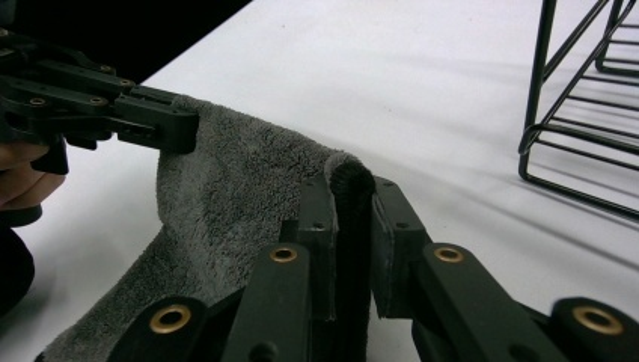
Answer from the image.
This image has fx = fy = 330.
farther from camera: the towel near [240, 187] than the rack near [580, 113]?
No
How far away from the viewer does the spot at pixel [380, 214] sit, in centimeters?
Its depth is about 8.6 cm.
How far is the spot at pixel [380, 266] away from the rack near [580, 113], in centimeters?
My estimate is 20.2 cm.
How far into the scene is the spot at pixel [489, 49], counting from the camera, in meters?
Depth: 0.271 m.
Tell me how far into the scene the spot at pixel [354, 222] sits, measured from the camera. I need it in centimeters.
Roughly 9.7 cm.
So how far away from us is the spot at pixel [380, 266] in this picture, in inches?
Looks like 3.3 in.
